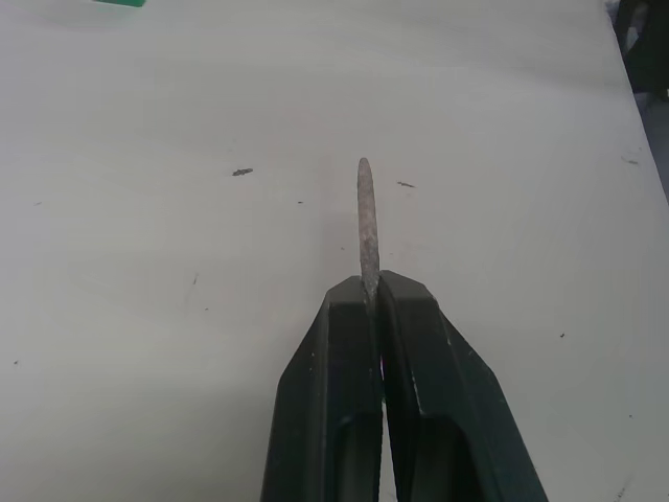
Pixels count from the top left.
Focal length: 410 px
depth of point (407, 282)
8.6 centimetres.
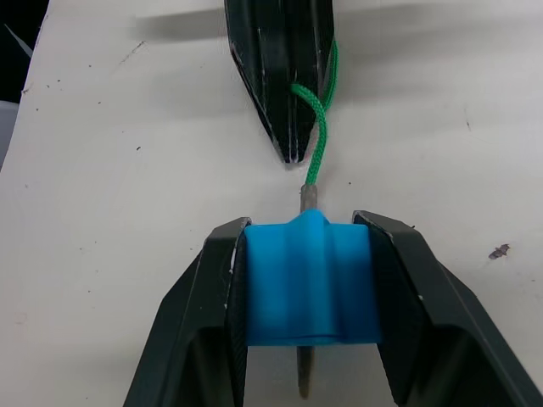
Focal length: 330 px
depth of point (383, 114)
11.6 centimetres.
